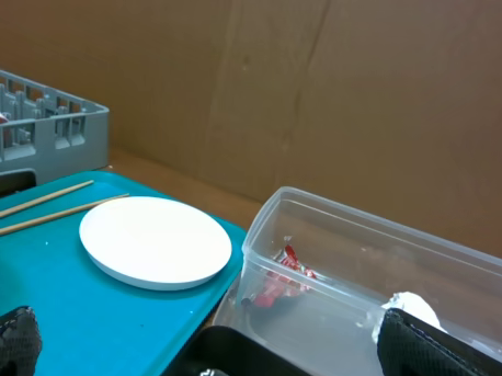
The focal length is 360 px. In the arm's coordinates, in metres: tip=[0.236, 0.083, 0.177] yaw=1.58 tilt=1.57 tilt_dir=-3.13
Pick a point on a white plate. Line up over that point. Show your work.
White plate: pixel (156, 241)
Where the gripper would land: below the image
Error right in the image ≈ -0.029 m
Error up in the image ≈ 0.313 m
Image right, in the arm's axes = (cos(yaw), sin(yaw)) = (cos(1.58), sin(1.58)) = (-0.009, 1.000)
Image up, in the arm's axes = (-sin(yaw), cos(yaw)) = (-1.000, -0.009)
Move = error right × image right + error up × image up = -0.029 × (-0.009, 1.000) + 0.313 × (-1.000, -0.009) = (-0.313, -0.032) m
Goal = tip + move = (0.236, 0.083) + (-0.313, -0.032) = (-0.077, 0.051) m
Distance to move = √((-0.313)² + (-0.032)²) = 0.315 m
Lined up already (within 0.02 m)? 0.315 ≥ 0.02, so no
